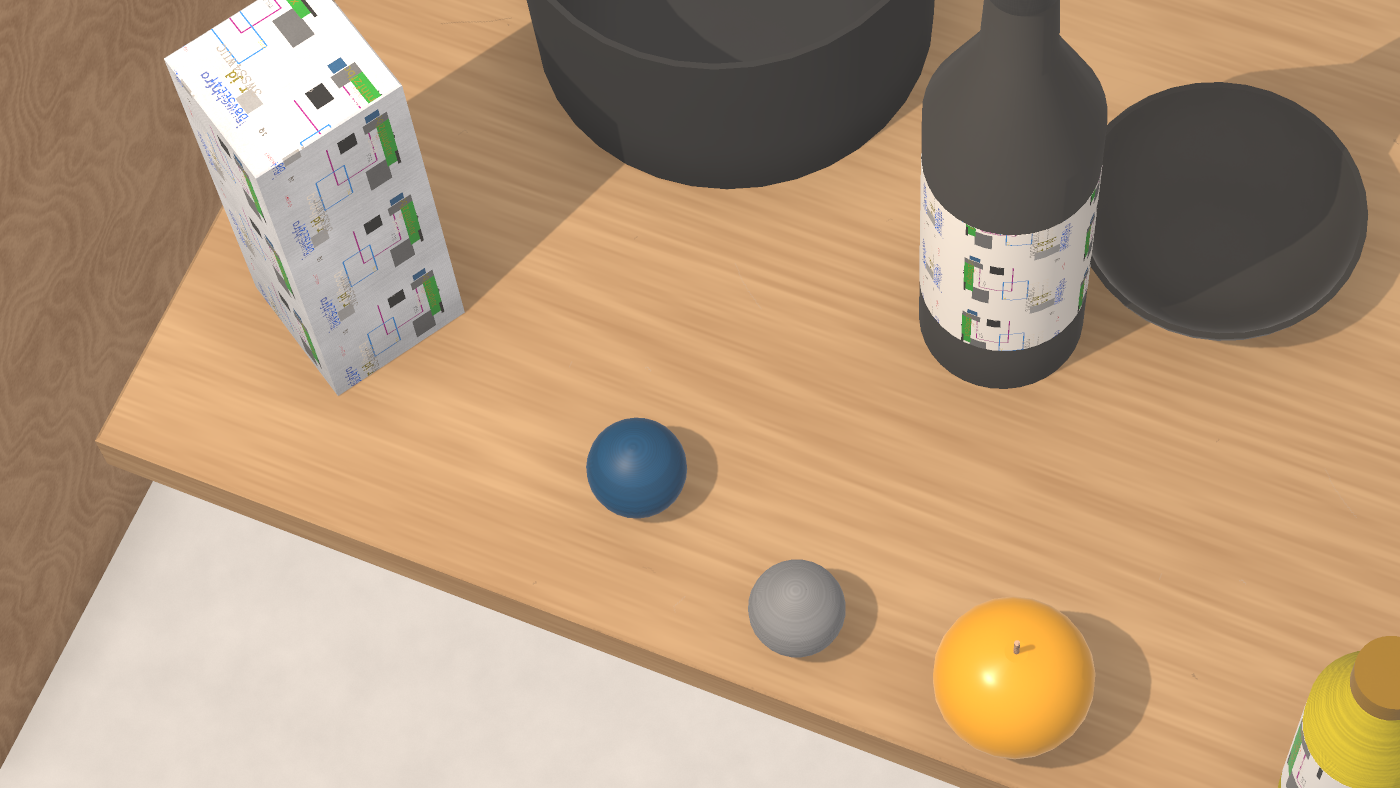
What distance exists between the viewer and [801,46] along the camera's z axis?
5.006 feet

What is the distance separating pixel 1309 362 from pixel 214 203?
0.994 metres

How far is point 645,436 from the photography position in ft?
4.589

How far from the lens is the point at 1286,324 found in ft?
4.645

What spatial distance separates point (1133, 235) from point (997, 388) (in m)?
0.100

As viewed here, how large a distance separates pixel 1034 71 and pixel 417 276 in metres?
0.327

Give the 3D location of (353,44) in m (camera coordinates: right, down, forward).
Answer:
(-0.143, -0.144, 1.300)

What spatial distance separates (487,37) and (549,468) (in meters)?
0.234

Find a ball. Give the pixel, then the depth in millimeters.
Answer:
(636, 468), 1393 millimeters

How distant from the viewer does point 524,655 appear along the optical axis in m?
2.207

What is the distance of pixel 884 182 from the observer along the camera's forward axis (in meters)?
1.496

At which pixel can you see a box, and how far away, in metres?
[320, 182], 1.309 metres

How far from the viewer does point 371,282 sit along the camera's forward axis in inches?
55.16

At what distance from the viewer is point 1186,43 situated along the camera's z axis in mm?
1519

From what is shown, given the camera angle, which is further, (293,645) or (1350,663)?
(293,645)

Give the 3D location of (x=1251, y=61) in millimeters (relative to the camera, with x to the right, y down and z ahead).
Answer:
(264, -159, 1513)

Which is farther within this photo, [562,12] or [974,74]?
[562,12]

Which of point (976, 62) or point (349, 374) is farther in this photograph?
point (349, 374)

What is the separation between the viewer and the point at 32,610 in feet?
7.060
